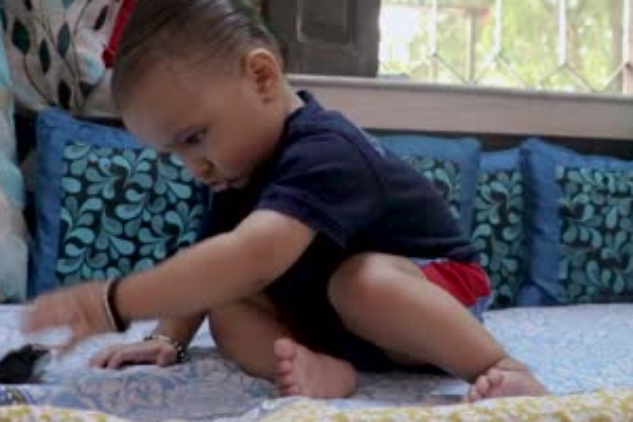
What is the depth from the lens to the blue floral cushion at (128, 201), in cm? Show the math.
Edge pixels: (47, 108), (46, 290)
Real span across the view ≈ 30.8 cm
Span in the image = sqrt((47 - 46)^2 + (290 - 108)^2) = 182 px
Focal length ≈ 850 px
Depth = focal length * real span / span in the image = 850 * 30.8 / 182 = 143.8 cm
